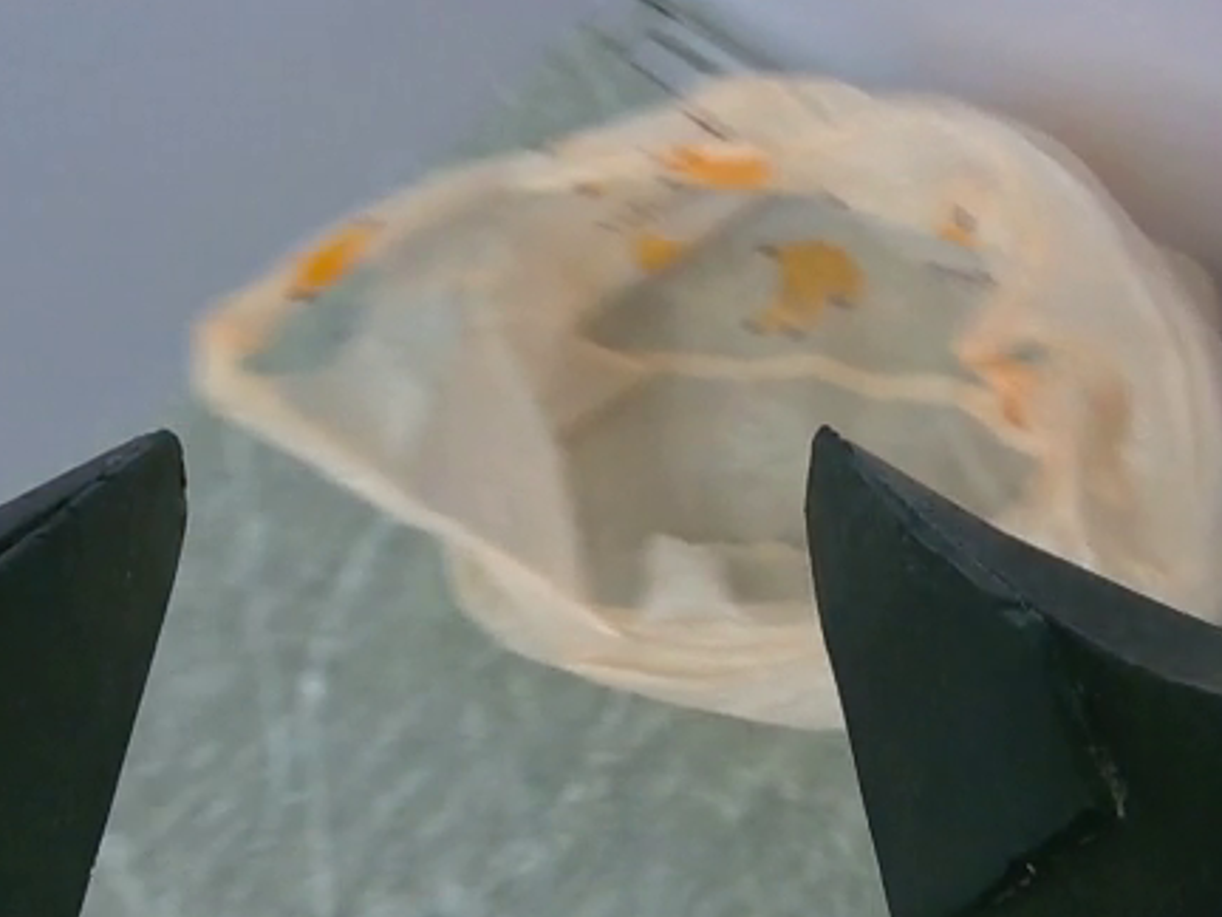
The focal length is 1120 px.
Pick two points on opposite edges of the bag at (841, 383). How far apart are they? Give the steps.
True size ≈ 33.9 cm
Edges: (384, 511), (1205, 283)
Apparent size = sqrt((1205 - 384)^2 + (511 - 283)^2) = 852 px
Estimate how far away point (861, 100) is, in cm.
41.2
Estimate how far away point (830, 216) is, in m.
0.574
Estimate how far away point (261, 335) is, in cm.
44.3
